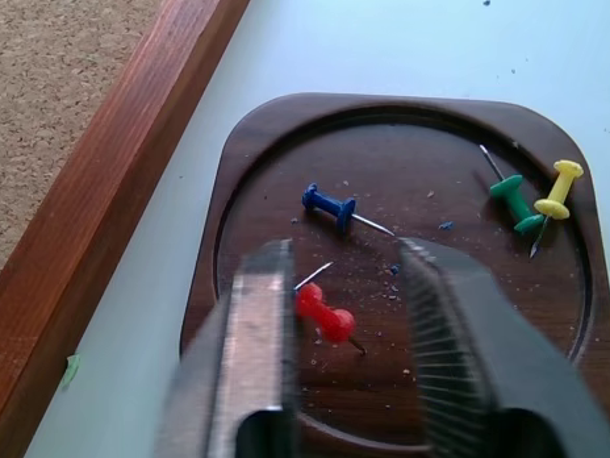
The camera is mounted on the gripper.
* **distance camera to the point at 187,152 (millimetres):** 139
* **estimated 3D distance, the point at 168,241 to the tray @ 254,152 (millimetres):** 31
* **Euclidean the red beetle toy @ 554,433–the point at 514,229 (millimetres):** not visible
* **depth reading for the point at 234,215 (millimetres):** 125
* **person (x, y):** not visible
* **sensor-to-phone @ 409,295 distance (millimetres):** not found
